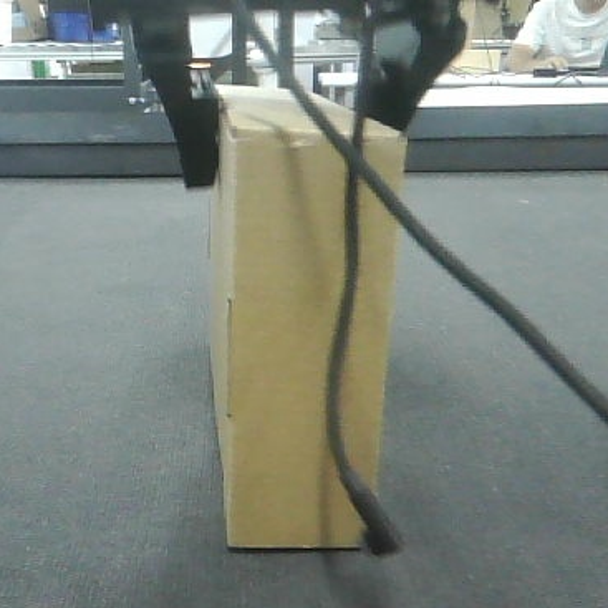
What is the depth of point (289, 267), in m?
0.26
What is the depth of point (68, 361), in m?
0.51
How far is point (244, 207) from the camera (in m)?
0.26
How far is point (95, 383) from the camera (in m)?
0.48
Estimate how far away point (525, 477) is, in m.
0.36
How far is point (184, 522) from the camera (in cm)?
33.8
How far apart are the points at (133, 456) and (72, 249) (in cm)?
41.0
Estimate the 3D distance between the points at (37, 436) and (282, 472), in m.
0.17
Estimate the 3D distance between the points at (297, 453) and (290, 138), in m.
0.11
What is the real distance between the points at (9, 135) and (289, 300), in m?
0.87
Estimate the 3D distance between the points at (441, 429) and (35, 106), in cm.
161.2
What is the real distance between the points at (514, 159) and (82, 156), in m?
0.54
